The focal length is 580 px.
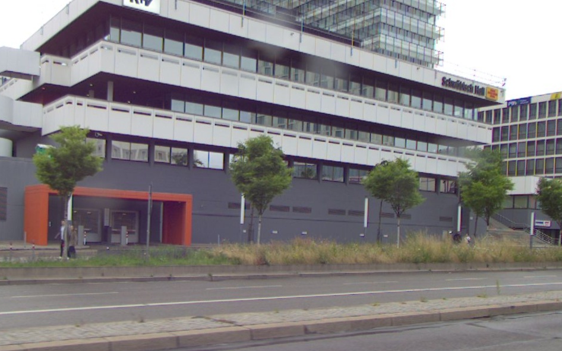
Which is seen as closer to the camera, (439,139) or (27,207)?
(27,207)

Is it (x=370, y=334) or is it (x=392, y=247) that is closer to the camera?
(x=370, y=334)

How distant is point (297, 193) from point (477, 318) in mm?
42997

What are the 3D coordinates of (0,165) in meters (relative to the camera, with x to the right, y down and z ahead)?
(-18.65, -0.79, 36.91)

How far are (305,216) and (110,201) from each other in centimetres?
1973

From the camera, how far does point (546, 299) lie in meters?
14.2

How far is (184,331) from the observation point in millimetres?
7771

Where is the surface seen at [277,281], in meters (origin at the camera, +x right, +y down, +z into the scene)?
(-0.13, 3.36, 19.45)

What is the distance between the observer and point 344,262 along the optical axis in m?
27.4

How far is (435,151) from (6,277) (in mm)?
55053

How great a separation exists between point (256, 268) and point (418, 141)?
176 feet

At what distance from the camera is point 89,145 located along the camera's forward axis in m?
20.8

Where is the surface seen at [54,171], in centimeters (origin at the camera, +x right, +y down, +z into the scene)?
(-855, -22, 2135)

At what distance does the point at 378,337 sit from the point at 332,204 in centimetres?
4873

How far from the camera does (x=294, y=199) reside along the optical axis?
54.4 meters

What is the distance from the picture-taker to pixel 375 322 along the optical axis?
10239 millimetres

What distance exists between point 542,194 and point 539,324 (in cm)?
3802

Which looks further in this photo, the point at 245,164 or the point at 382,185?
the point at 382,185

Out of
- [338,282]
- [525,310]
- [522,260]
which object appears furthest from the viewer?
[522,260]

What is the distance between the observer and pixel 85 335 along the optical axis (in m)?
6.91

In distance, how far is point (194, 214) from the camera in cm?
4703

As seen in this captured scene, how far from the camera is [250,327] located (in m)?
8.51

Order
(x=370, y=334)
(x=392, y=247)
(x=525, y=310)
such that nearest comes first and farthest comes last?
(x=370, y=334), (x=525, y=310), (x=392, y=247)
